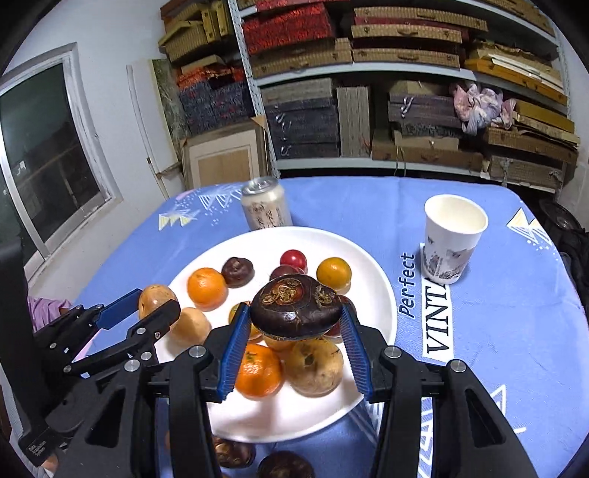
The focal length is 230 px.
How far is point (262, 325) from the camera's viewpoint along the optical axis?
109 millimetres

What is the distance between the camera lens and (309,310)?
0.11m

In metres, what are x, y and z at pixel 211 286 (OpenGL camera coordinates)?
(-0.092, -0.052, -0.241)

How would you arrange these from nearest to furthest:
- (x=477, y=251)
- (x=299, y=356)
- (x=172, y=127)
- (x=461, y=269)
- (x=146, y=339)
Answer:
(x=146, y=339)
(x=299, y=356)
(x=461, y=269)
(x=477, y=251)
(x=172, y=127)

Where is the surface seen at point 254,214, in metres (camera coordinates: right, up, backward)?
(-0.055, 0.034, -0.310)

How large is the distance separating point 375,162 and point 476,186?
81.6cm

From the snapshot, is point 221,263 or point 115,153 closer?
point 221,263

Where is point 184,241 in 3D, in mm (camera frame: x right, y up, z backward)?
(-208, -3, -402)

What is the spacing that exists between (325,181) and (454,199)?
0.28 m

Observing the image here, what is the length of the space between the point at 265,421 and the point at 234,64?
6.758 feet

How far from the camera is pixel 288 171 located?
138.8 cm

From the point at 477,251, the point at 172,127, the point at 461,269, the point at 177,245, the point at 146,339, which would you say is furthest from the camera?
the point at 172,127

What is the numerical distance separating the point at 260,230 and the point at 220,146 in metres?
1.15

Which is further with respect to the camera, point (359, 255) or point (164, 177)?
point (164, 177)

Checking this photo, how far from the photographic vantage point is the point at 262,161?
4.023 feet

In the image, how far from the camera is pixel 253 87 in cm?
107.2

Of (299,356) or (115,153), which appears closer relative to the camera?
(299,356)

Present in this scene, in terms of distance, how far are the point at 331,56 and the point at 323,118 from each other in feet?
1.17

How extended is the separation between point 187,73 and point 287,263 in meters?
1.65

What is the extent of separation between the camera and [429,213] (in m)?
0.21

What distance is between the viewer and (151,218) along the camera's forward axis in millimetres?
527

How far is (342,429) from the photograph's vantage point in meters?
0.13

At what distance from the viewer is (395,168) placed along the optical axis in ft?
3.57
